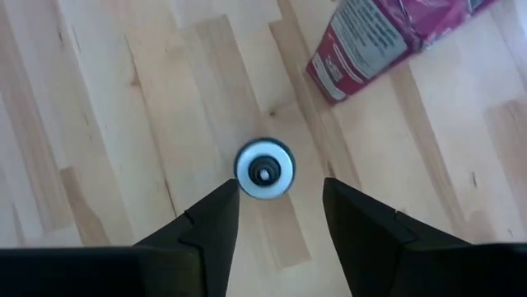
The forward offset of the pink carton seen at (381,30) from the gripper's fingertips along the gripper's pointing direction is 25 millimeters.
The end effector points straight at the pink carton after shifting 39 millimeters right and 62 millimeters up.
